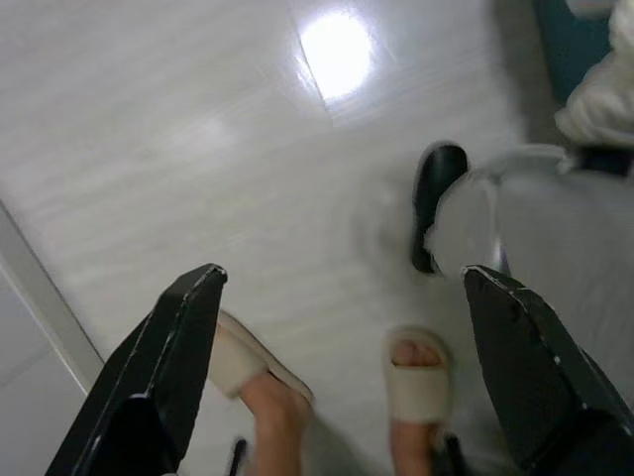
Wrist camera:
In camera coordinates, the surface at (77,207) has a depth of 68 centimetres.
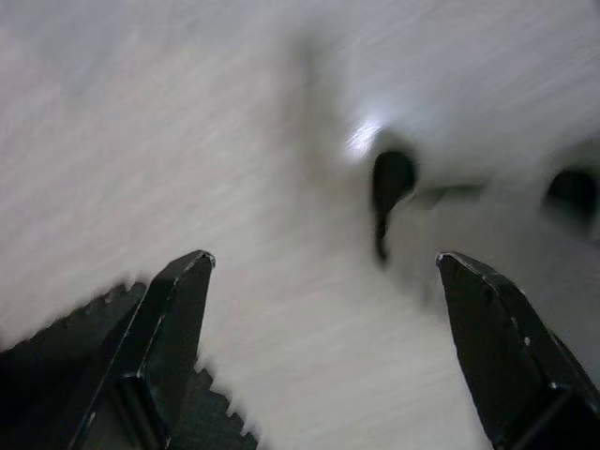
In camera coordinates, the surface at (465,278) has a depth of 10 centimetres.
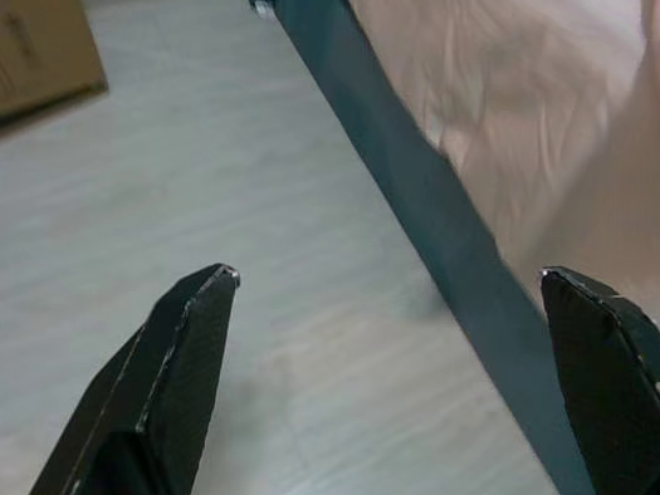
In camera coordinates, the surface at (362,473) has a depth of 65 centimetres.
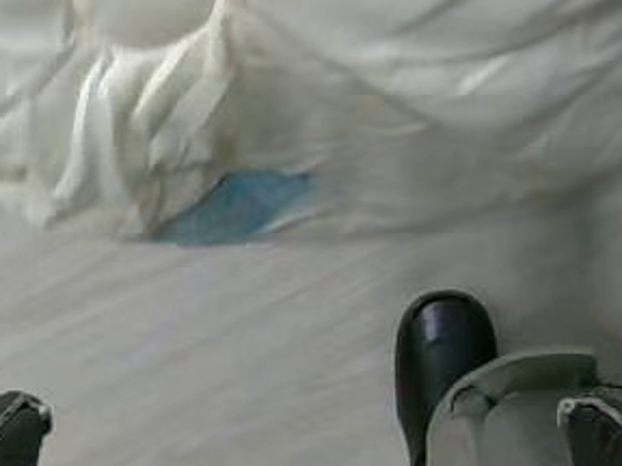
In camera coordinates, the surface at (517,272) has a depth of 64 centimetres.
